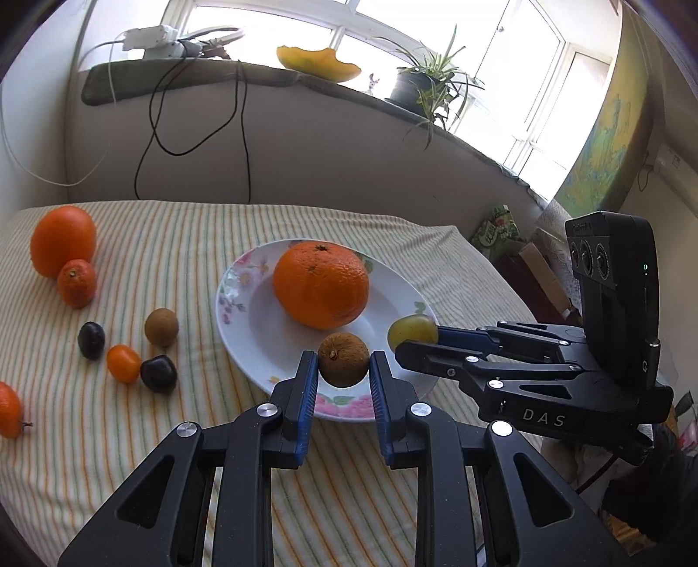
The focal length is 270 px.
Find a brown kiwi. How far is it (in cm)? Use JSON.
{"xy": [343, 359], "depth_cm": 12.2}
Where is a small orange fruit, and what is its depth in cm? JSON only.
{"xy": [123, 369], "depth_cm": 12.3}
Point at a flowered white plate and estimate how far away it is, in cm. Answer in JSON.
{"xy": [244, 323], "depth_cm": 18.9}
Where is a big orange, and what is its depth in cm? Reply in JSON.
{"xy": [320, 285], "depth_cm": 18.7}
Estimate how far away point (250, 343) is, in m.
0.179
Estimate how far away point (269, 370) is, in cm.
17.0
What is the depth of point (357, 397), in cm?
17.1
